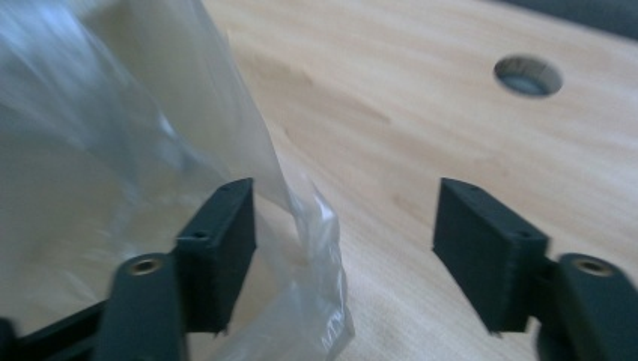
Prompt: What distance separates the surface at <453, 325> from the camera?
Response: ~16 centimetres

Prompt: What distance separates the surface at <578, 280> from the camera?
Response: ~6 centimetres

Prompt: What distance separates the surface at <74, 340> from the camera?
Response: ~6 centimetres

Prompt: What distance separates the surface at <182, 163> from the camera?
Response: ~21 centimetres

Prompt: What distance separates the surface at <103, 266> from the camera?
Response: ~18 centimetres

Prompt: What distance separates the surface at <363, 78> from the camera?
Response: ~26 centimetres

